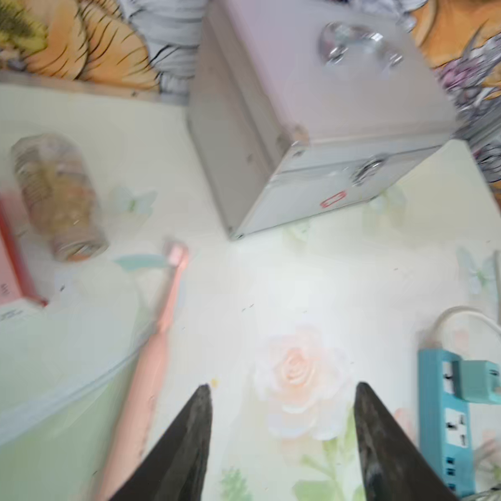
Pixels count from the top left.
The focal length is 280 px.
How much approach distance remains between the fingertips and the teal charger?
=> Around 6 inches
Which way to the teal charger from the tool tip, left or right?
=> Right
